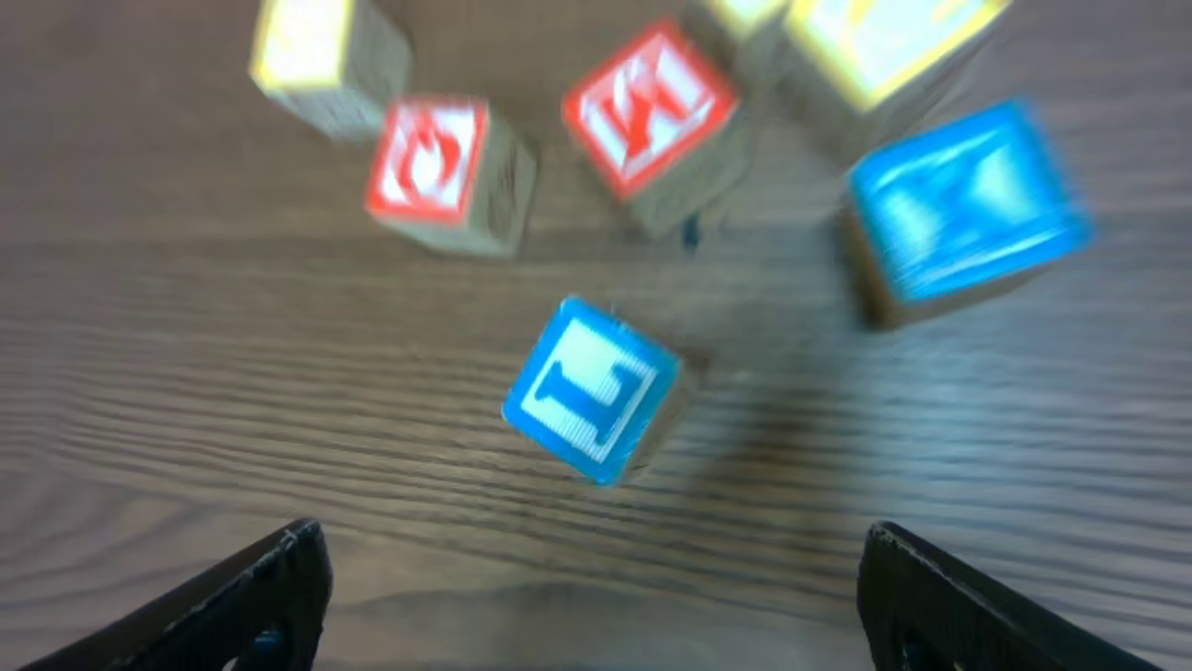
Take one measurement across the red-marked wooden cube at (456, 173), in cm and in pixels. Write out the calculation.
True span: about 4.1 cm
Endpoints: (379, 154), (531, 192)
Span in the image = sqrt((531 - 379)^2 + (192 - 154)^2) = 157 px
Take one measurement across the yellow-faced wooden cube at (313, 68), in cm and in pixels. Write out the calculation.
True span: about 4.6 cm
Endpoints: (250, 68), (410, 68)
Span in the image = 410 - 250 = 160 px
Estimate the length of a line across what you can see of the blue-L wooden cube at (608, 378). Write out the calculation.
True span: about 3.0 cm
Endpoints: (561, 457), (635, 333)
Span in the image = sqrt((635 - 561)^2 + (457 - 333)^2) = 144 px
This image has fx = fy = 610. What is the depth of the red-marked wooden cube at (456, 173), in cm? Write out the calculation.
Distance from the camera = focal length * true span / span in the image = 610 * 4.1 / 157 = 15.9 cm
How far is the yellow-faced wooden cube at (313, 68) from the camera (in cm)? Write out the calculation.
Distance from the camera = focal length * true span / span in the image = 610 * 4.6 / 160 = 17.5 cm
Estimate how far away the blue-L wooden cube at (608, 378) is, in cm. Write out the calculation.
Distance from the camera = focal length * true span / span in the image = 610 * 3.0 / 144 = 12.7 cm
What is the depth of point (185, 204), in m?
0.220
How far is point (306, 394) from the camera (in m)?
0.188
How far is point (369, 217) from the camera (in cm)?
19.2
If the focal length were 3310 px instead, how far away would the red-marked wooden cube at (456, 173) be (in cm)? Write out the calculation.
Distance from the camera = focal length * true span / span in the image = 3310 * 4.1 / 157 = 86.4 cm
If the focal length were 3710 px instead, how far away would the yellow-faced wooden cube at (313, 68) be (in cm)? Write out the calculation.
Distance from the camera = focal length * true span / span in the image = 3710 * 4.6 / 160 = 106.7 cm
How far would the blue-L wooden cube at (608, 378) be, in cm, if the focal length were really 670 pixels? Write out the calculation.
Distance from the camera = focal length * true span / span in the image = 670 * 3.0 / 144 = 14.0 cm
